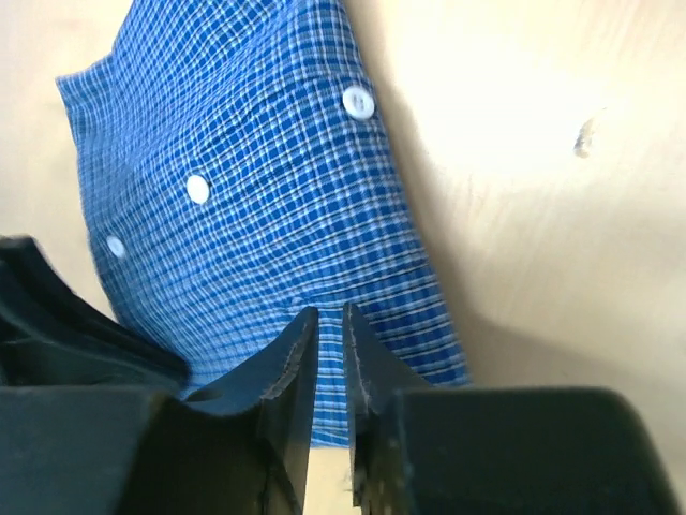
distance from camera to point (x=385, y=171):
14.8 cm
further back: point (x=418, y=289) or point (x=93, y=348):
point (x=93, y=348)
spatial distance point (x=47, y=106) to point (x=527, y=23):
44.5 cm
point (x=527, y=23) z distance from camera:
13.5 cm
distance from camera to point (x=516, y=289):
14.8 cm
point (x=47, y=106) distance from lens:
40.5 cm
